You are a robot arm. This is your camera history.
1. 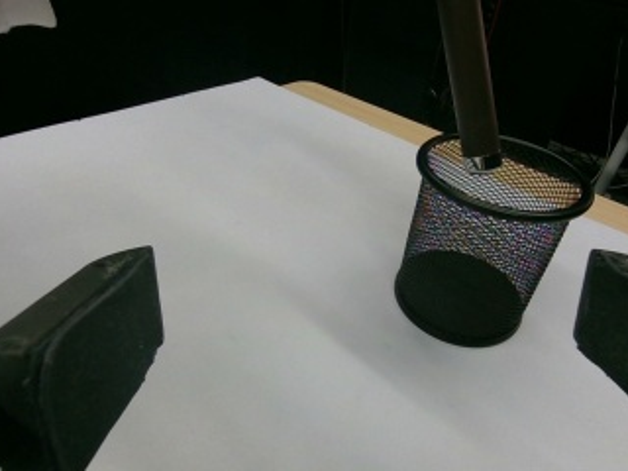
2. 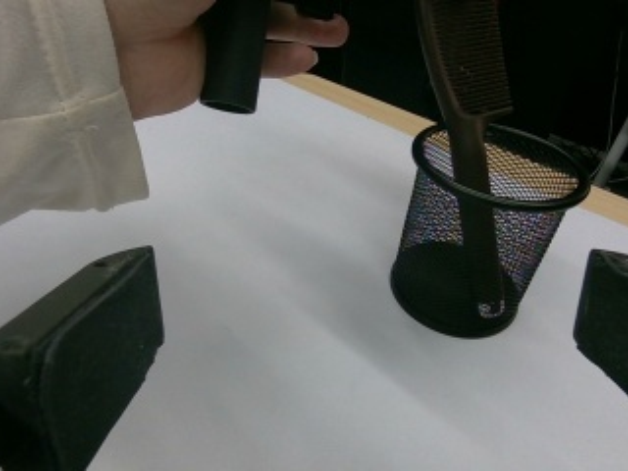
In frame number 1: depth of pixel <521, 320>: 10.2 inches
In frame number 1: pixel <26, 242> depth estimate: 11.9 inches
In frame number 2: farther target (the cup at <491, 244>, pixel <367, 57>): Pixel <367, 57>
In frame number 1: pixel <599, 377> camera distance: 9.2 inches
